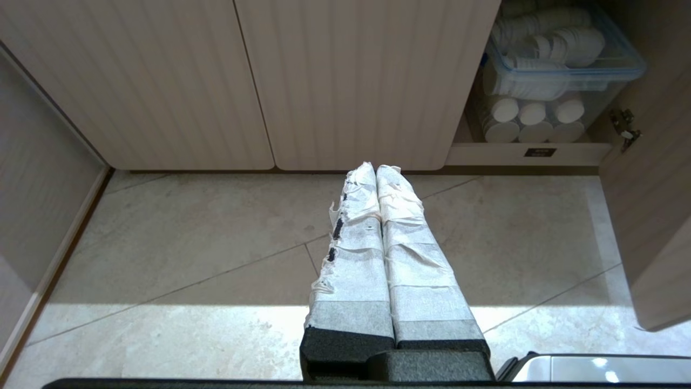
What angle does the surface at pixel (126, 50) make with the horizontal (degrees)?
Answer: 89°
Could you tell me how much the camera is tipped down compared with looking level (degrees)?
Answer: 54°
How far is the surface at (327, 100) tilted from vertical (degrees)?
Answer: 2°
